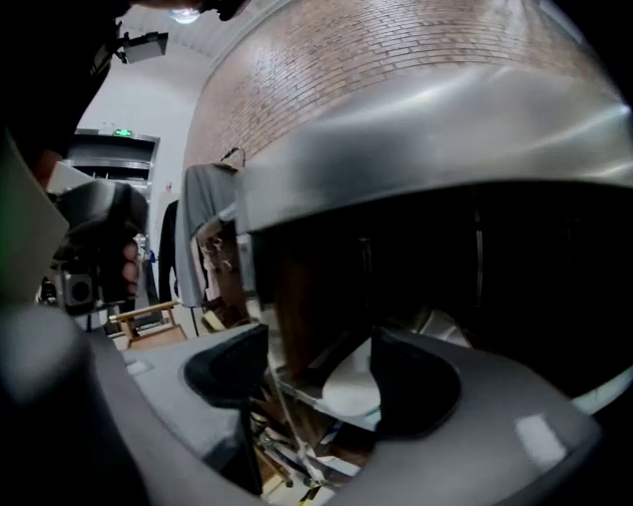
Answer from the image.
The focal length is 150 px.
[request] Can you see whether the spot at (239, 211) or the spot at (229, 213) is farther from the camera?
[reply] spot at (229, 213)
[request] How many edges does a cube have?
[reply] Twelve edges.
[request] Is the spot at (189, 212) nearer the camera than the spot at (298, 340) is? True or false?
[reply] false
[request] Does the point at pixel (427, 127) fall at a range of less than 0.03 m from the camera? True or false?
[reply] false
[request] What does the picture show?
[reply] A wide-angle view past dark gripper jaws toward a shiny metal surface with a dark space beneath it, in a room with a brick wall.
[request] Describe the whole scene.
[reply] A gripper with black fingertips fills the bottom of the view, in front of a large silvery metal edge with a dark space below that holds a whitish round object. On the left, a grey garment hangs near a wooden chair, and part of a hand is visible by a dark device. A brick wall curves across the top because of the wide lens, with a white wall and a green lit sign further back.
